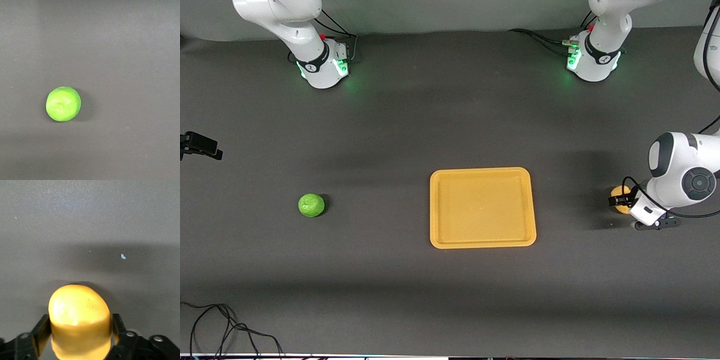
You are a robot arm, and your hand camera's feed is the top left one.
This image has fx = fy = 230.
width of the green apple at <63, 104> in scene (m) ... 0.078
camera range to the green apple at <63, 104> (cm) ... 49.1
